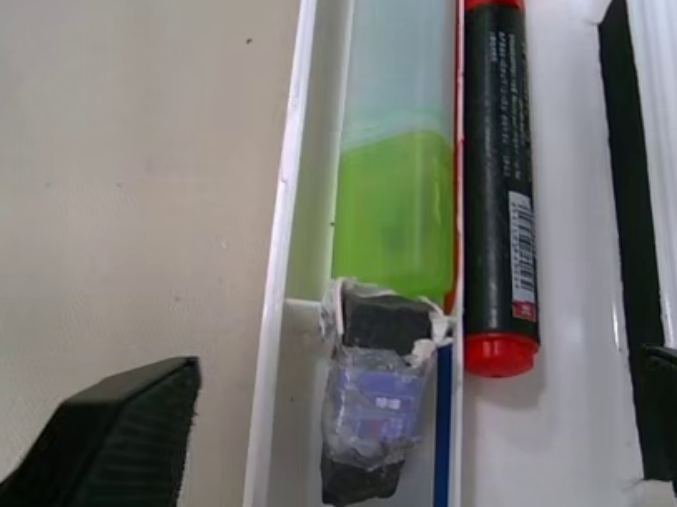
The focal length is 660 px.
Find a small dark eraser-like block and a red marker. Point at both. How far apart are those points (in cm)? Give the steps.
Small dark eraser-like block: pixel (370, 401), depth ≈ 12.1 cm
Red marker: pixel (498, 152), depth ≈ 14.6 cm
Offset across the image ≈ 6.0 cm
Depth offset = 14.6 - 12.1 = 2.5 cm
Distance = √(offset across the image² + depth offset²) = √(6.0² + 2.5²) = 6.5 cm
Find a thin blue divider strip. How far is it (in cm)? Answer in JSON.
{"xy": [438, 502], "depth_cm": 13.5}
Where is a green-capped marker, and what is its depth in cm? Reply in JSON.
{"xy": [398, 135], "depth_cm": 14.1}
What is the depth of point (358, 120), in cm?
14.6
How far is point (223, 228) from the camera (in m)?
0.155
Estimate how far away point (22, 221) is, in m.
0.145
